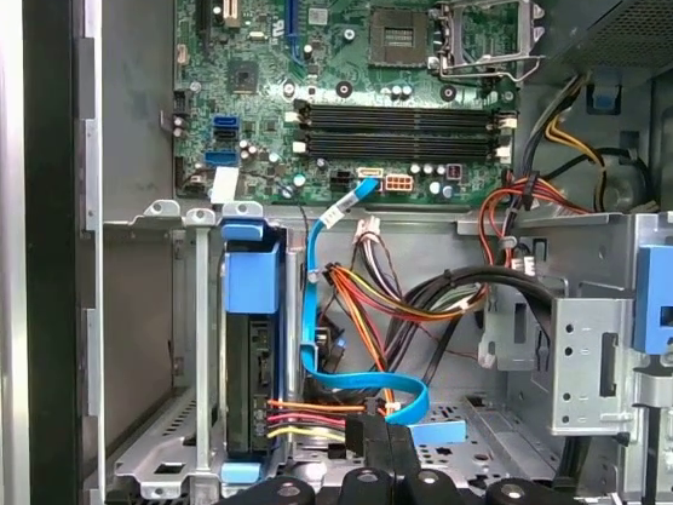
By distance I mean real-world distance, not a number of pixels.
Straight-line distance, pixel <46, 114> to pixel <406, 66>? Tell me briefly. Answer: Looks like 23.4 centimeters.
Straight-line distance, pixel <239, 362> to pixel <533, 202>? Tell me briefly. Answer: Looks like 21.4 centimeters.
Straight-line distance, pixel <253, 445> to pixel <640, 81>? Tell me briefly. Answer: Looks like 35.7 centimeters.
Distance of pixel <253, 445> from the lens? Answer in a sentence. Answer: The camera is 20.5 centimeters from pixel <253, 445>.
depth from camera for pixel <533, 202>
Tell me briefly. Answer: Close to 31.0 centimeters.
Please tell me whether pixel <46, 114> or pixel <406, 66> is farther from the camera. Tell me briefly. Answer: Pixel <406, 66>, I'd say.
